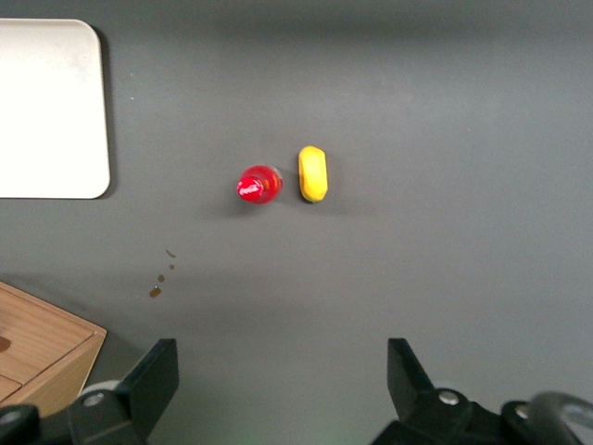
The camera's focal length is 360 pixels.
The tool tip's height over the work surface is 43.0 centimeters.
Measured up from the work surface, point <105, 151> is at 0.0 centimeters.
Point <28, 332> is 8.5 centimeters above the work surface.
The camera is 57.4 centimeters above the work surface.
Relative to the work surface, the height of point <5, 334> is 10.7 centimeters.
